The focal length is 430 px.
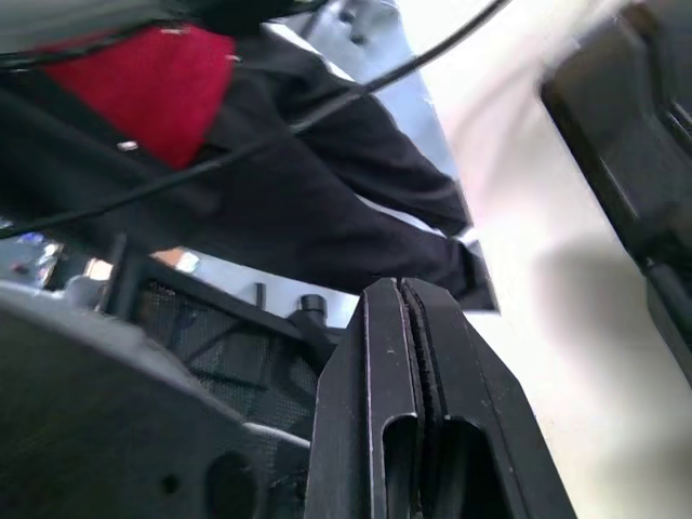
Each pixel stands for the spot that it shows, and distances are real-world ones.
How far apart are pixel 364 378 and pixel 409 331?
1.3 centimetres

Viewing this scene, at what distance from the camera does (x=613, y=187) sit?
101 mm

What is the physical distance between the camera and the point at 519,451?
0.06m

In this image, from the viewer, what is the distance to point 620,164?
10.0cm

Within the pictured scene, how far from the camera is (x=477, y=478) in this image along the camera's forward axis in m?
0.06

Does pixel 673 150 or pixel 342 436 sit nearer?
pixel 342 436

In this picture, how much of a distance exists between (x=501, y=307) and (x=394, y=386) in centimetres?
9.5

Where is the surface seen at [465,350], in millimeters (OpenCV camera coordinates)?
(20, 15, 70)

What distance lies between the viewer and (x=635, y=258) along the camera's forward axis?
10.0cm

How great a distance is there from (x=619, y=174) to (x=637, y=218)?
0.01 metres

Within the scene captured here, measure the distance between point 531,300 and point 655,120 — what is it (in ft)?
0.20

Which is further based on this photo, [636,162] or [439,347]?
[636,162]

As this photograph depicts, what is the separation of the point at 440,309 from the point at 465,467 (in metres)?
0.03

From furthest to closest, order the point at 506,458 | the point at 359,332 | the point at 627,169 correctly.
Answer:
the point at 627,169 > the point at 359,332 > the point at 506,458

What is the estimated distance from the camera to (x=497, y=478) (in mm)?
54

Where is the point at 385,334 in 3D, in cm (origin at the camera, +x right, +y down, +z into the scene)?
(0.7, 1.3, 7.2)

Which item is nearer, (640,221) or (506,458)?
(506,458)

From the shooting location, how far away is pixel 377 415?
59 millimetres

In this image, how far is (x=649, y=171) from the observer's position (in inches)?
3.68

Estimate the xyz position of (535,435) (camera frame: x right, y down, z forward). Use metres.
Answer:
(0.027, 0.025, 0.059)

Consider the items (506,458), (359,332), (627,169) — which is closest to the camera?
(506,458)

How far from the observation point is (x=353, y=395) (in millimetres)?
64
